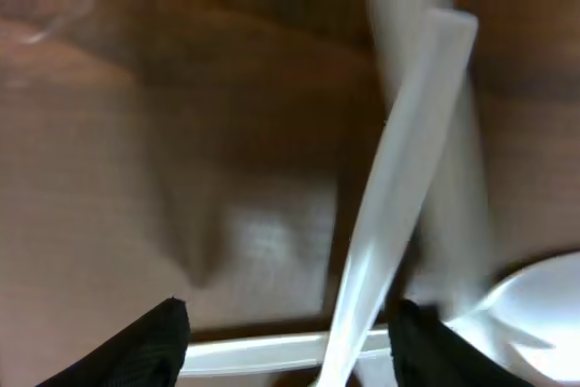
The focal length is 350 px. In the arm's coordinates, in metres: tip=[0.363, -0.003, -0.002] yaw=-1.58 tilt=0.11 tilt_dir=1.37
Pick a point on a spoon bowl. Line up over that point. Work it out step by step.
Spoon bowl: pixel (567, 301)
Going straight down, the gripper lands at: (283, 295)
Offset right in the image ≈ 0.071 m
Offset up in the image ≈ 0.012 m
Image right, in the arm's axes = (cos(yaw), sin(yaw)) = (cos(-1.58), sin(-1.58)) = (-0.009, -1.000)
Image up, in the arm's axes = (-sin(yaw), cos(yaw)) = (1.000, -0.009)
Move = offset right · image right + offset up · image up = 0.071 · (-0.009, -1.000) + 0.012 · (1.000, -0.009) = (0.011, -0.071) m
Target = tip + move = (0.363, -0.003) + (0.011, -0.071) = (0.374, -0.074) m
Distance to move = √(0.011² + (-0.071)²) = 0.072 m
Lined up to begin with (within 0.02 m)? 0.072 ≥ 0.02, so no
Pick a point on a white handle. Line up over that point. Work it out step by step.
White handle: pixel (400, 184)
Going straight down, the gripper lands at: (283, 295)
Offset right in the image ≈ 0.028 m
Offset up in the image ≈ 0.038 m
Image right, in the arm's axes = (cos(yaw), sin(yaw)) = (cos(-1.58), sin(-1.58)) = (-0.009, -1.000)
Image up, in the arm's axes = (-sin(yaw), cos(yaw)) = (1.000, -0.009)
Move = offset right · image right + offset up · image up = 0.028 · (-0.009, -1.000) + 0.038 · (1.000, -0.009) = (0.038, -0.028) m
Target = tip + move = (0.363, -0.003) + (0.038, -0.028) = (0.401, -0.031) m
Distance to move = √(0.038² + (-0.028)²) = 0.047 m
Lined up to begin with (within 0.02 m)? 0.047 ≥ 0.02, so no
